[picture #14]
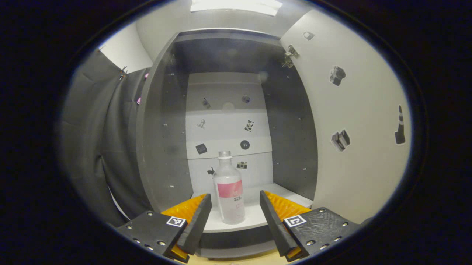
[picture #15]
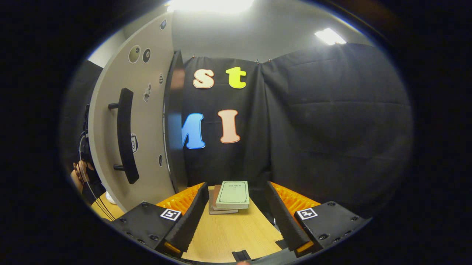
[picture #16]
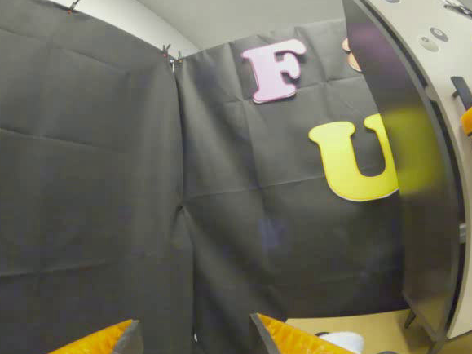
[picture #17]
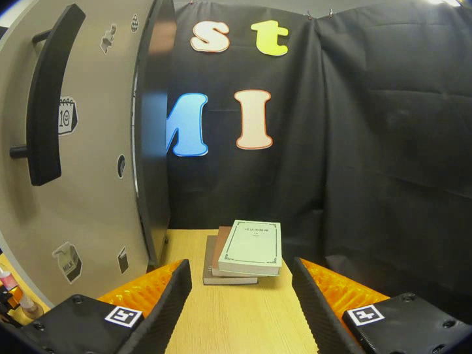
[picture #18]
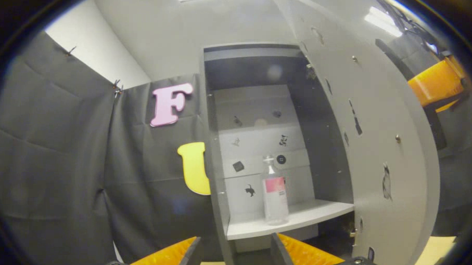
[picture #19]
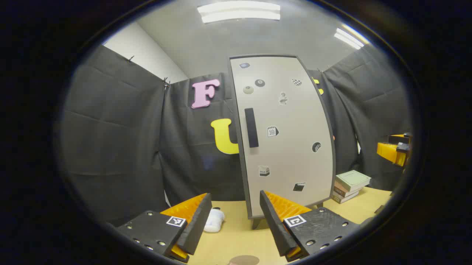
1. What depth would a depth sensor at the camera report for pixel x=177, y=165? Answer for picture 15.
19.5 inches
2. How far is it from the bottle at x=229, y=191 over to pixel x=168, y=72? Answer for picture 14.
14.3 inches
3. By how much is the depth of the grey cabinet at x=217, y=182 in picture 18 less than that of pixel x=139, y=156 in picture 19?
14.1 inches
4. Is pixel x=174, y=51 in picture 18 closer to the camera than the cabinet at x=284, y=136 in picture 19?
No
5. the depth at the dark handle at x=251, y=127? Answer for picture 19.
14.9 inches
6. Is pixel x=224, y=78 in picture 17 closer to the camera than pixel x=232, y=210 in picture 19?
No
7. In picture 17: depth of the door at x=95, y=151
9.6 inches
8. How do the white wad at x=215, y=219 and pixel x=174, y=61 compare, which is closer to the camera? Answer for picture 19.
The white wad at x=215, y=219
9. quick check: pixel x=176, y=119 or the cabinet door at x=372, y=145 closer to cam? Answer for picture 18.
The cabinet door at x=372, y=145
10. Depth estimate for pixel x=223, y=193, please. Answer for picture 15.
22.5 inches
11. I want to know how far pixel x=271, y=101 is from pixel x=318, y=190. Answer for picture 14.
17.1 inches
